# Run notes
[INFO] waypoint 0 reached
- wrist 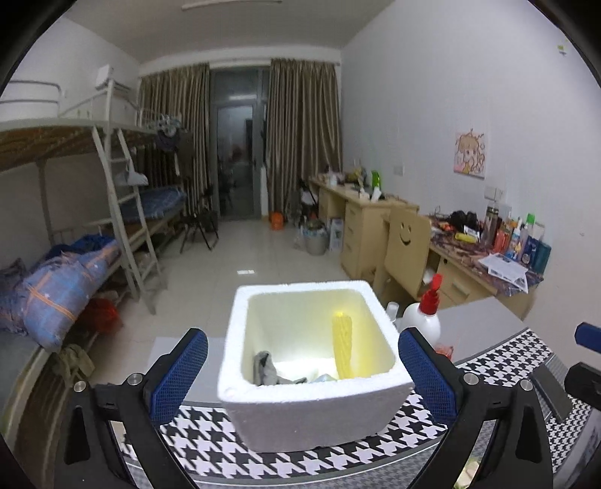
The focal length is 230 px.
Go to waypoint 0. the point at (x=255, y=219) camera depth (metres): 3.8
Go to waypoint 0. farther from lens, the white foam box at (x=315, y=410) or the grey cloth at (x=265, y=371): grey cloth
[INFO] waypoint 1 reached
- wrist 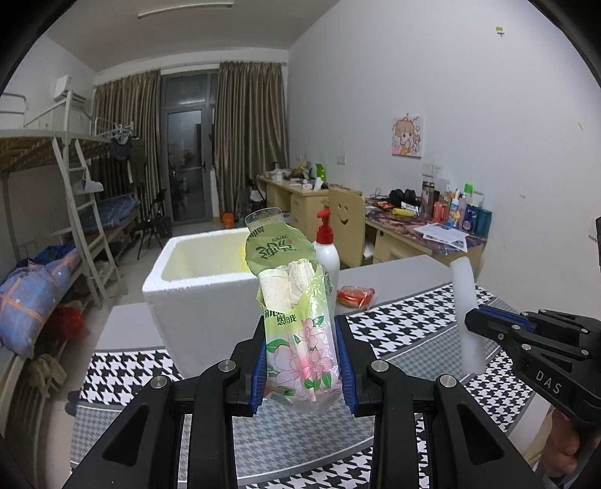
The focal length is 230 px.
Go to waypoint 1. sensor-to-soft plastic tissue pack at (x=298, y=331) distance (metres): 0.1
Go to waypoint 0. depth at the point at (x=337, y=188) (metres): 2.4
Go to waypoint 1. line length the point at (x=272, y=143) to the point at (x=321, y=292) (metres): 3.9
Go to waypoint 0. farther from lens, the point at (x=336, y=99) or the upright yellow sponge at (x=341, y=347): point at (x=336, y=99)
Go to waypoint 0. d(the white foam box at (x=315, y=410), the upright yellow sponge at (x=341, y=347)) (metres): 0.1
